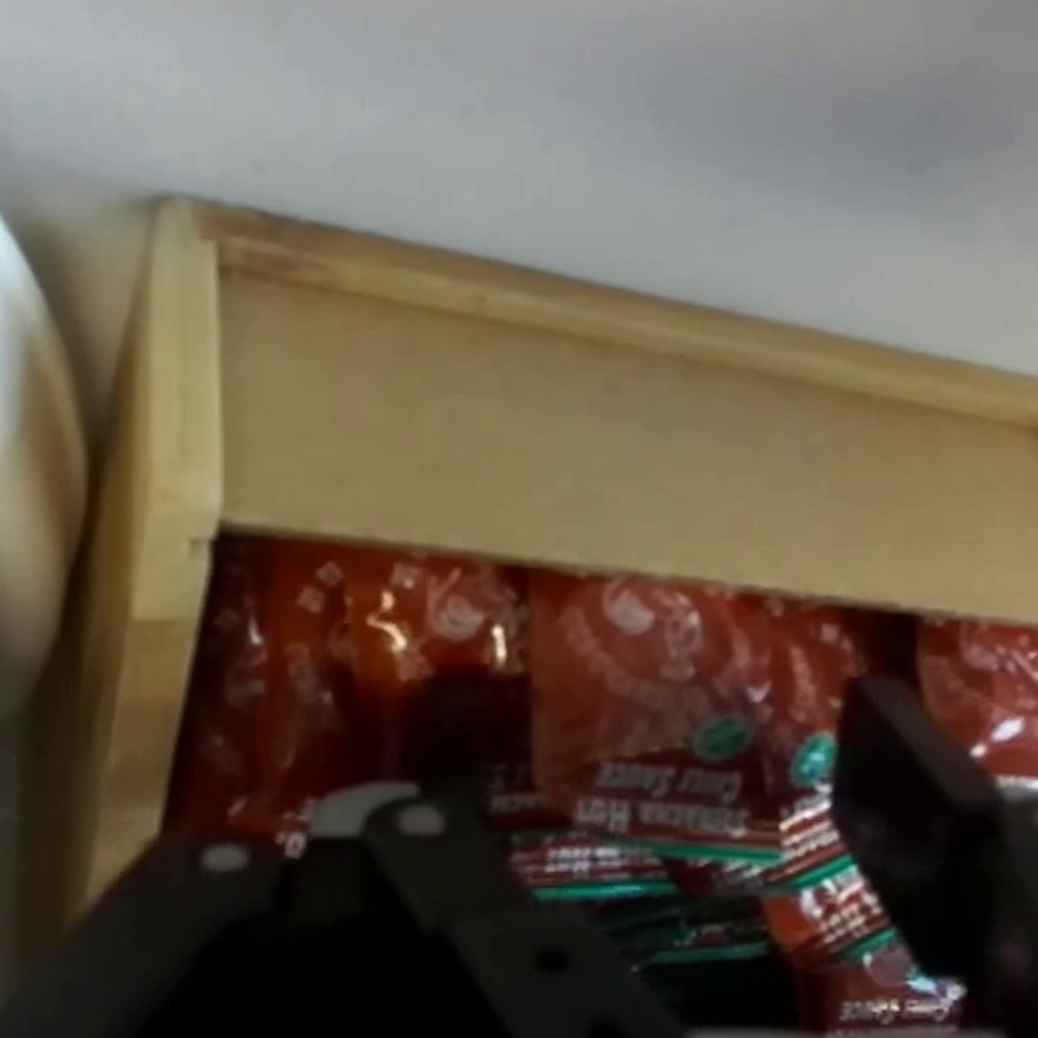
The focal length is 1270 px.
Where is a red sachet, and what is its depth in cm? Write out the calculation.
Location: (647, 649)
Opposite edges: (652, 579), (657, 849)
Apparent size = √((657 - 652)² + (849 - 579)²) = 270 px
True size ≈ 3.5 cm
Distance from the camera = focal length · true size / apparent size = 1270 · 3.5 / 270 = 16.5 cm
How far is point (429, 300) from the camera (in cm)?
17.6
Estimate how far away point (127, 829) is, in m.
0.161
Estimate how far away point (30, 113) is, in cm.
15.3
